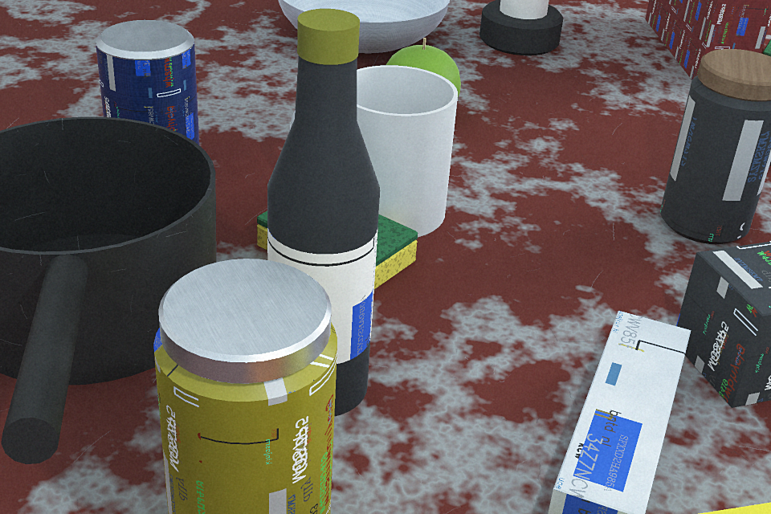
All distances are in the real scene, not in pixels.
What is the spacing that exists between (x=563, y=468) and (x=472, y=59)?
627mm

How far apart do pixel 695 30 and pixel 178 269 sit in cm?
66.8

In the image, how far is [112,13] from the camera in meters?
1.103

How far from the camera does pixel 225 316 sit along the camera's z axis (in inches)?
16.60

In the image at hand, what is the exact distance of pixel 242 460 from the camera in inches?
16.79

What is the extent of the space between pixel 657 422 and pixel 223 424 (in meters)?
0.252

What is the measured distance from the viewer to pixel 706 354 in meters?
0.631

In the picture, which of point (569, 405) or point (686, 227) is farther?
point (686, 227)

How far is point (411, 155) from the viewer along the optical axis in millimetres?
713

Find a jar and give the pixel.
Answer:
(246, 390)

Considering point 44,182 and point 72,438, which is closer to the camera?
point 72,438

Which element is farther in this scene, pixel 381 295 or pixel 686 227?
pixel 686 227

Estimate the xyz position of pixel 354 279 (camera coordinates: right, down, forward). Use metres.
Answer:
(-0.017, 0.012, 0.538)

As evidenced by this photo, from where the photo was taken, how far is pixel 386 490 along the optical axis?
542 mm

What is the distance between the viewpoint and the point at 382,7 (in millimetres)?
1128

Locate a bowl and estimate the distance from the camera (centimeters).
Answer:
(380, 10), 112.7 centimeters

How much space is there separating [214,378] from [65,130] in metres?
0.338

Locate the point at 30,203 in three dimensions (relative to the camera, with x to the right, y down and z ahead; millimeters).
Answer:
(-246, -37, 692)

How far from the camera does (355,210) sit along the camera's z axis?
51.4 cm
